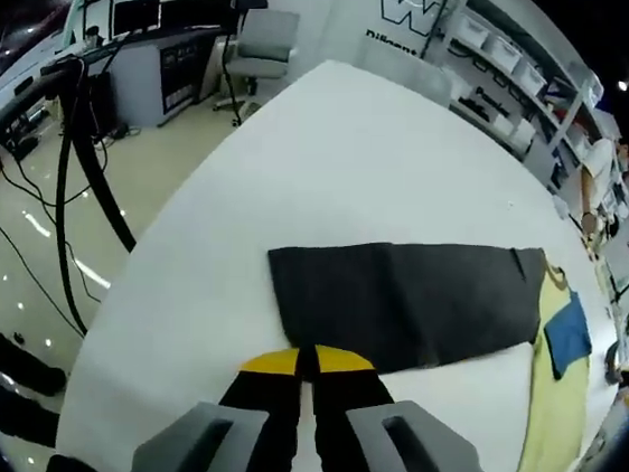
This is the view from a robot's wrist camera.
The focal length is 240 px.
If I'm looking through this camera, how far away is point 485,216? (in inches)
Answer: Maybe 11.1 inches.
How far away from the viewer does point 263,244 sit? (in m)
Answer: Around 0.163 meters.
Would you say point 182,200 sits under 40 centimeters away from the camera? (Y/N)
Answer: Y
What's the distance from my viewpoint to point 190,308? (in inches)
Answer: About 4.8 inches.
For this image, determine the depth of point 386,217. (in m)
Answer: Looks like 0.214 meters.
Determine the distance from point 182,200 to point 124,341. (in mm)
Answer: Straight line: 117 millimeters.
